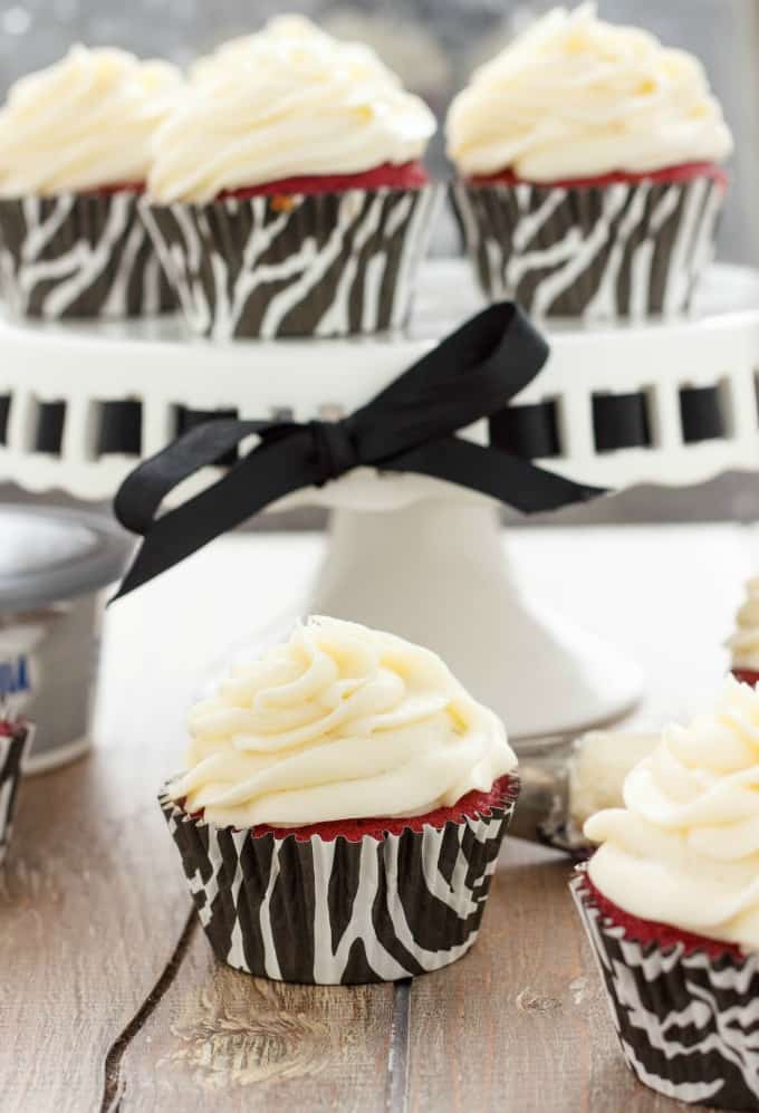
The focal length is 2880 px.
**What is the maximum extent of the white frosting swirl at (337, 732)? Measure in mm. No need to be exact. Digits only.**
61

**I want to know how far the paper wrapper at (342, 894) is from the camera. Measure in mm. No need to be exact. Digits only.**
566

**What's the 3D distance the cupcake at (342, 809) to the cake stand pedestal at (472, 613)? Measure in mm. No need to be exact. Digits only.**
165

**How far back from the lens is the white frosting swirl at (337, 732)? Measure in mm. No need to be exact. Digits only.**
565

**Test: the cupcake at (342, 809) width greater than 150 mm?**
no

